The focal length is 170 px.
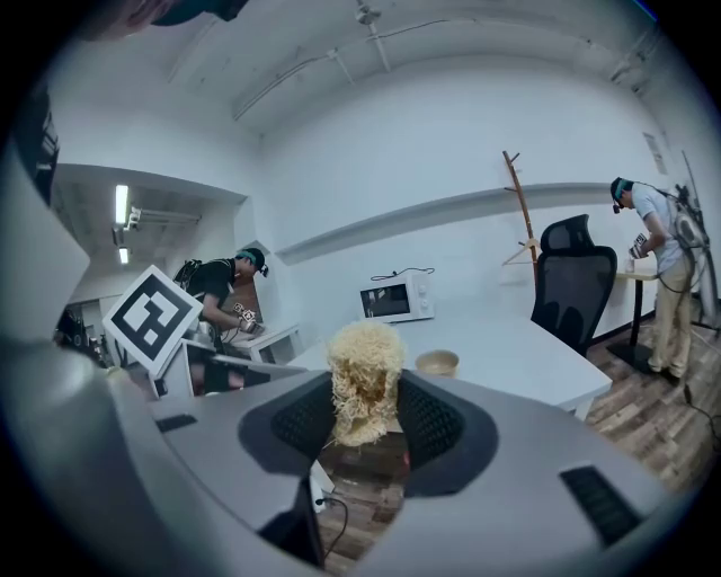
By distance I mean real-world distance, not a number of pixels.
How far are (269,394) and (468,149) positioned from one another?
5.211 ft

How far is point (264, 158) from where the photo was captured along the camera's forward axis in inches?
62.34

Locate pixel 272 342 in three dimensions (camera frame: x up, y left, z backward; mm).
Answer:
(-429, 726, -1205)

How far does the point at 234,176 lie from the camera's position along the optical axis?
4.348ft

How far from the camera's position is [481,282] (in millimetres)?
1137

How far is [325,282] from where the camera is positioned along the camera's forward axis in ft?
5.36

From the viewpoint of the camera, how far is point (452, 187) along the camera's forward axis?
1.02 meters

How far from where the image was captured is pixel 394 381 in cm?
10.0

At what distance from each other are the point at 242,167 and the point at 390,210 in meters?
1.71

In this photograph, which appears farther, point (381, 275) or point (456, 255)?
point (381, 275)

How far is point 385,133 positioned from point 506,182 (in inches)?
39.79

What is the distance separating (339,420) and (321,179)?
1707 millimetres

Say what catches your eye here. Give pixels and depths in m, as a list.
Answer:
- scrubber (363,378): 0.100 m
- bowl (436,362): 0.445 m

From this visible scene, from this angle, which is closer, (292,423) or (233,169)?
(292,423)

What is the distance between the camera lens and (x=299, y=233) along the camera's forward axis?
151.5 centimetres

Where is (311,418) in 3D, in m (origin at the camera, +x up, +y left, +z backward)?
(-0.072, 0.029, -0.077)

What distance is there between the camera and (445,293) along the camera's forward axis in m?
1.25

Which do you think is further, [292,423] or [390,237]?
[390,237]
